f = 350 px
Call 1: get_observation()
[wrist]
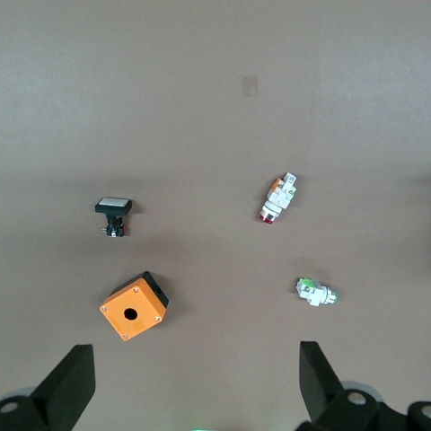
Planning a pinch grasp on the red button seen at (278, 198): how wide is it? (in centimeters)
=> Roughly 3.5 cm.
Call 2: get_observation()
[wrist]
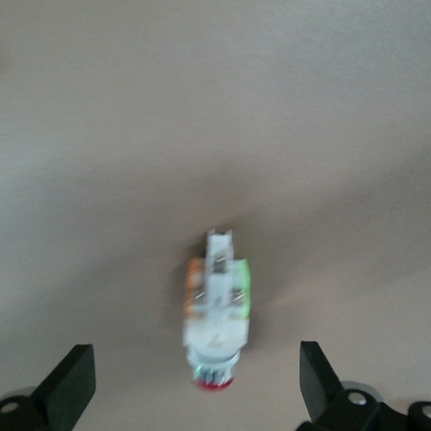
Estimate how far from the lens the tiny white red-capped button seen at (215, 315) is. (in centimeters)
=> Roughly 17.0 cm.
